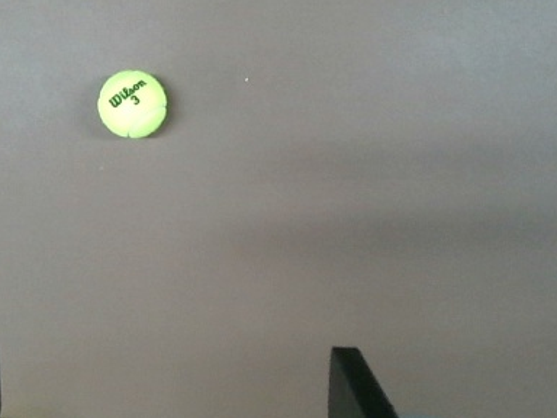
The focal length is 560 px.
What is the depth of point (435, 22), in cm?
60.2
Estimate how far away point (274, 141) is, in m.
0.614
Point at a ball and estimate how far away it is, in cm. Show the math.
Pixel: (132, 97)
Edge pixels: (99, 103), (166, 103)
Size in the image = 166 - 99 = 67 px
True size ≈ 6.6 cm
Distance = focal length * true size / size in the image = 560 * 6.6 / 67 = 55.2 cm
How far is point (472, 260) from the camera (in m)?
0.631
